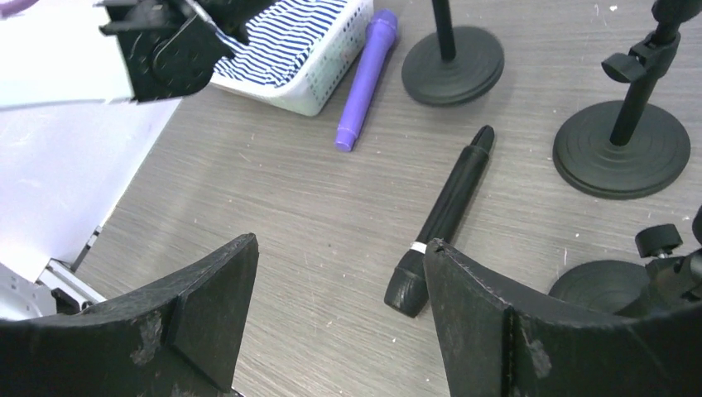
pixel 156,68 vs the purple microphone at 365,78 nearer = pixel 156,68
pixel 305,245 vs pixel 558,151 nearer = pixel 558,151
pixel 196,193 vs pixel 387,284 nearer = pixel 387,284
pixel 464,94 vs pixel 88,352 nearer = pixel 88,352
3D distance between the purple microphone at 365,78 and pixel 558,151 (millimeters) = 269
